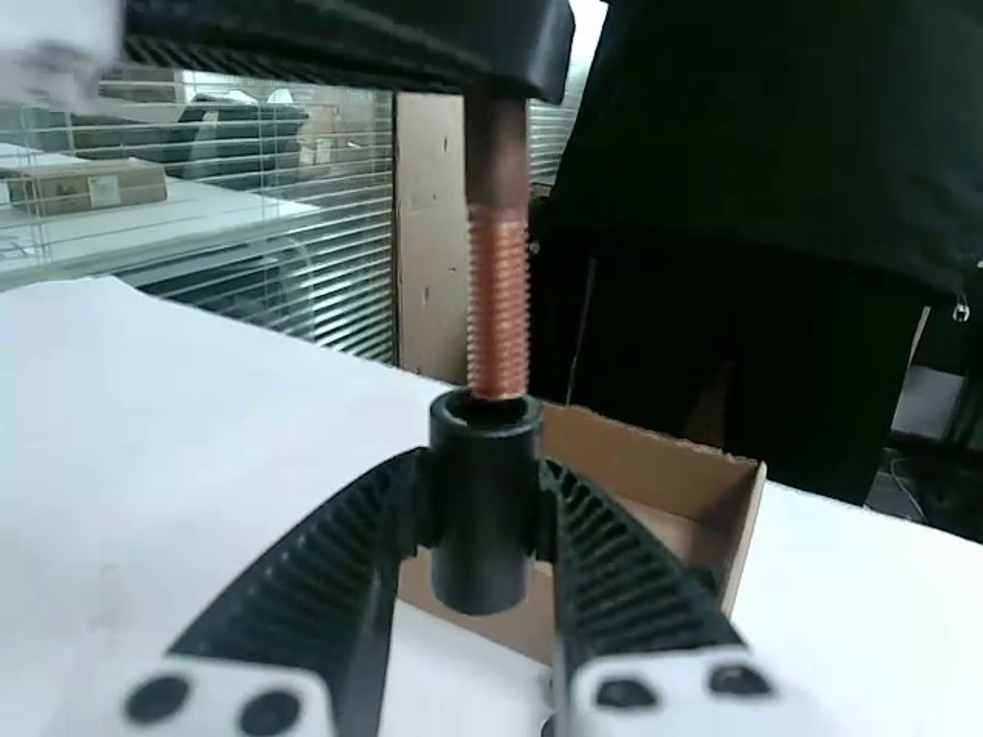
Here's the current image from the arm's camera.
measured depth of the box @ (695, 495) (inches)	17
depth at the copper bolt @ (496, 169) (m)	0.12
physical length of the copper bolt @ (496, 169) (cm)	5
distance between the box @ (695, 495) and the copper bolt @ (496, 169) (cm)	35
